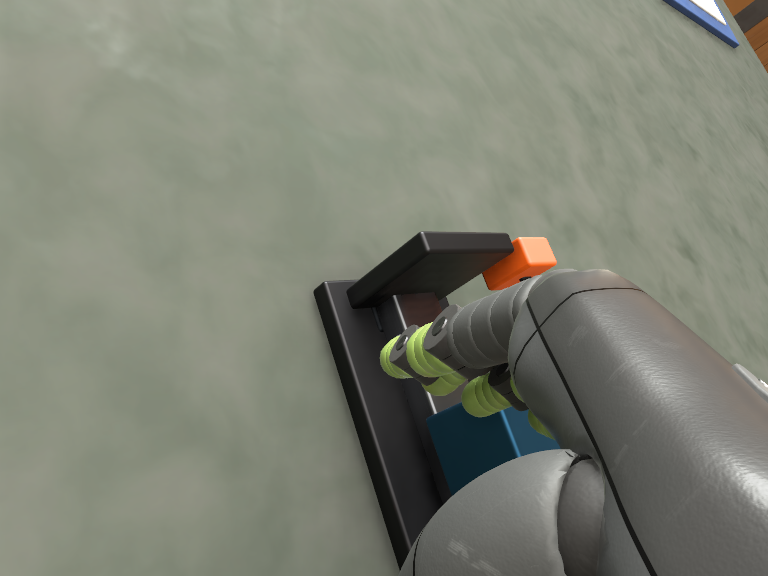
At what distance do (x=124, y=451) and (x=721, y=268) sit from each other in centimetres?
59.8

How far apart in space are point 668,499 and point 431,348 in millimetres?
103

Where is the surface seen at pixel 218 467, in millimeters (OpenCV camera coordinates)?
(-64, 70, 251)

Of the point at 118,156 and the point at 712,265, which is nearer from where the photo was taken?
the point at 118,156

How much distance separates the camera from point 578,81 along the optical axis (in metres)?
0.634

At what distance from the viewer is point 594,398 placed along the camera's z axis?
0.101 metres

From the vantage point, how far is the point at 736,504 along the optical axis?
0.239ft

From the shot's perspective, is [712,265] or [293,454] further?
[712,265]

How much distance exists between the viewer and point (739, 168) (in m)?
0.822

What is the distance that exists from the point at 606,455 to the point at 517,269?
224mm

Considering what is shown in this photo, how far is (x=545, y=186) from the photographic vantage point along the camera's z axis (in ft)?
1.650

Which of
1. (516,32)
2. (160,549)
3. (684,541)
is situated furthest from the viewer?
(516,32)

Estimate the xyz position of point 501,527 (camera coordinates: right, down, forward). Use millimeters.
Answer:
(17, 35, 95)

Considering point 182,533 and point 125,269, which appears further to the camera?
point 125,269

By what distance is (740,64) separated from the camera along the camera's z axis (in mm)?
1080

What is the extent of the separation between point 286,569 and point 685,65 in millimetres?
879

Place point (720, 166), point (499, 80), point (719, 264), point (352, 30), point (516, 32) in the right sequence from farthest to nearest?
1. point (720, 166)
2. point (719, 264)
3. point (516, 32)
4. point (499, 80)
5. point (352, 30)

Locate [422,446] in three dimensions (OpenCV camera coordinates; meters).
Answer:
(0.018, 0.074, 0.300)

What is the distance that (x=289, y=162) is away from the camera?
1.140ft

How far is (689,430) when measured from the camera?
3.34 inches

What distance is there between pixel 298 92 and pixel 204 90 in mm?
62

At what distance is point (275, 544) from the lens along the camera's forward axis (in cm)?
25.1

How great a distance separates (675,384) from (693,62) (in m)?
0.967
